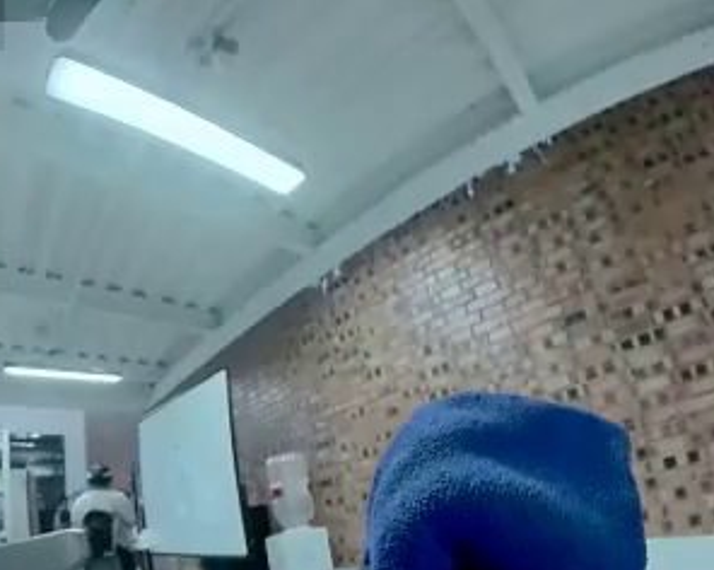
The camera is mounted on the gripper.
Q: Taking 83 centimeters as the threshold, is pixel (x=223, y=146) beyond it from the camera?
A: yes
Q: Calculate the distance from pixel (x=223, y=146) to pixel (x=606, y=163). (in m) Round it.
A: 2.01 meters
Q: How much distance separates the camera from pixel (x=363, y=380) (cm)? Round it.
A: 242 centimeters
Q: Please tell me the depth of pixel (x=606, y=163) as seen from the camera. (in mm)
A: 1770 millimeters
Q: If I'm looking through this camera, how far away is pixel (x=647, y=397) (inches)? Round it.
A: 49 inches
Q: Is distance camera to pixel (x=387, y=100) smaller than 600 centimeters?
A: yes
